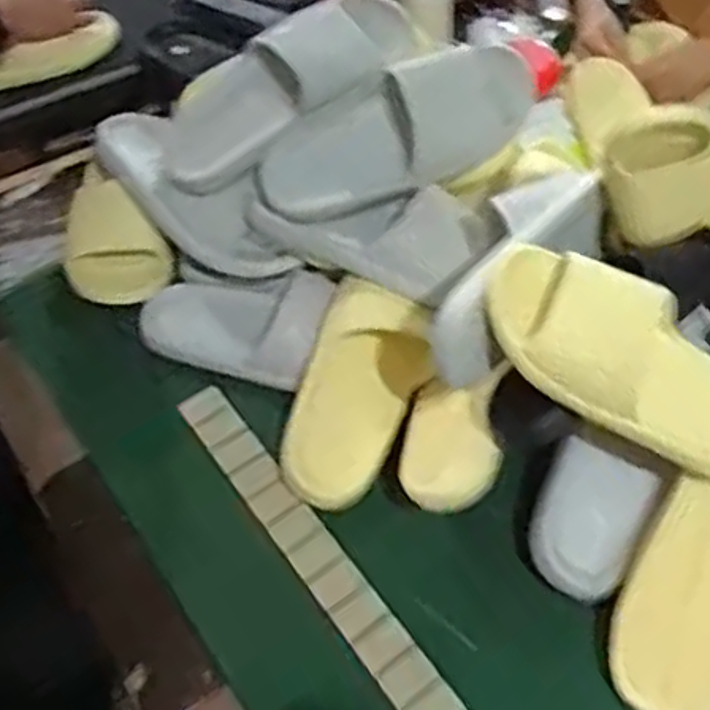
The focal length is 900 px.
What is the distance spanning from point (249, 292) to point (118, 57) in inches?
12.93

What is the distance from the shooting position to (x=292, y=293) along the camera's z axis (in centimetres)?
87.5

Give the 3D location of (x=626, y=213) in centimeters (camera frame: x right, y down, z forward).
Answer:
(22.6, -11.6, 72.0)

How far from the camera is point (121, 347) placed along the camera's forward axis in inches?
35.75

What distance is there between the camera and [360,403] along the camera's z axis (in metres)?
0.80

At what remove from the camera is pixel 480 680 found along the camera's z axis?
0.72 m

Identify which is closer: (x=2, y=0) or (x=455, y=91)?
(x=455, y=91)

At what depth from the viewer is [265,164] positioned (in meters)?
0.85

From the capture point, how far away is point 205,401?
2.818ft

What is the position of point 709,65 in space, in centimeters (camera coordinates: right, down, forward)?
(42.5, -34.3, 99.8)

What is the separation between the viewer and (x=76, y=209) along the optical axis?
37.31 inches

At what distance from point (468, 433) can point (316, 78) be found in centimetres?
34.9

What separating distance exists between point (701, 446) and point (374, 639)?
28.7cm

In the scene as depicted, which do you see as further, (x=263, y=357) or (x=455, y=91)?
(x=263, y=357)

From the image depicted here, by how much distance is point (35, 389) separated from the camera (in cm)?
89.1

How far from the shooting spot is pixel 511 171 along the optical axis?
86.2 cm

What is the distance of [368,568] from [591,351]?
26.2 cm

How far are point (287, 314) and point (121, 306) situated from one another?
0.562 ft

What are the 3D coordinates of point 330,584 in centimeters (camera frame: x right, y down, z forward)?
(-1.6, 17.6, 75.7)

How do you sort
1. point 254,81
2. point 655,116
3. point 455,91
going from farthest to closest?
point 254,81 > point 455,91 > point 655,116

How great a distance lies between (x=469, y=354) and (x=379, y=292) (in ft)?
0.55

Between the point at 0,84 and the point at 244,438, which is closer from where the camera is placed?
the point at 244,438

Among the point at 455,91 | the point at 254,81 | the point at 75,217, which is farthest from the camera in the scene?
the point at 75,217
